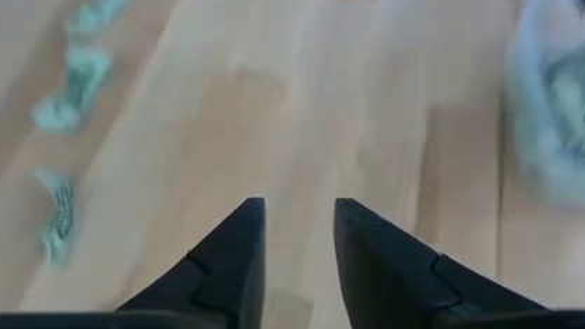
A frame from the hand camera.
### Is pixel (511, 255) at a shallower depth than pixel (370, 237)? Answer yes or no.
No.

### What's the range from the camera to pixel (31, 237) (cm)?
22.1 centimetres.

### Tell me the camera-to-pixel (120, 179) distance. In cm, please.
24.0 centimetres.

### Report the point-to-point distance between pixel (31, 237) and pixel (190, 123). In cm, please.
10.2 centimetres.

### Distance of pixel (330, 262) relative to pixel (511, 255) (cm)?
9.5 centimetres.

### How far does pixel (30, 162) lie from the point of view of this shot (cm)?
23.9 centimetres.

